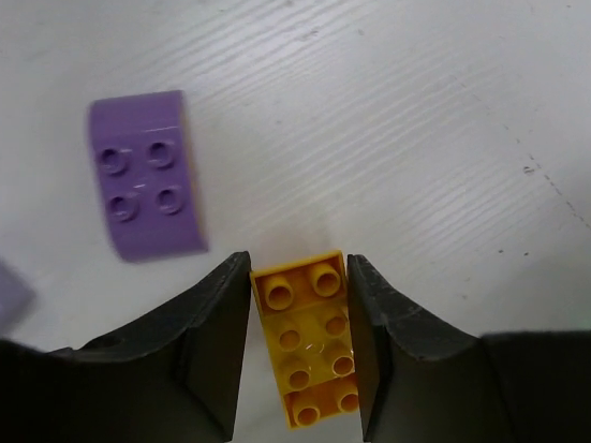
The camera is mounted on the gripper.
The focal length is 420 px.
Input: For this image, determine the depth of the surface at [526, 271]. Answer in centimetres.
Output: roughly 18.5 centimetres
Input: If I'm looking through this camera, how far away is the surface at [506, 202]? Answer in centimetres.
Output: roughly 18.0 centimetres
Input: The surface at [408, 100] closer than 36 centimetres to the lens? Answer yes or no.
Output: yes
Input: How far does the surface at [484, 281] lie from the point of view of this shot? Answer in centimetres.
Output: roughly 18.4 centimetres
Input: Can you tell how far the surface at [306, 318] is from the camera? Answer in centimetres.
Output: roughly 14.4 centimetres
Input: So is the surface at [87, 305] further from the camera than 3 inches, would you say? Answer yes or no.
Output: yes
